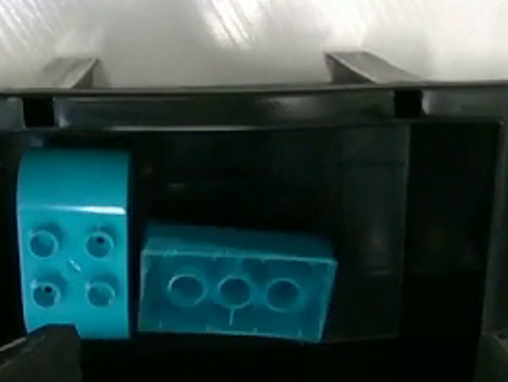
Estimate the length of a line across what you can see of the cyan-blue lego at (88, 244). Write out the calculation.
Real size ≈ 3.1 cm
Edges: (20, 244), (129, 244)
Size in pixels = 129 - 20 = 109 px
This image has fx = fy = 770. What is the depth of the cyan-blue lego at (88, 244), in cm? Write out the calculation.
Distance from the camera = focal length × real size / size in pixels = 770 × 3.1 / 109 = 21.9 cm
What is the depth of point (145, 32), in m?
0.25
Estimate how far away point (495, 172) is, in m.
0.20
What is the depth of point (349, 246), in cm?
28.7
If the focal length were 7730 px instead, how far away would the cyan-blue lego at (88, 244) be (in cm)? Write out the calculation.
Distance from the camera = focal length × real size / size in pixels = 7730 × 3.1 / 109 = 219.8 cm
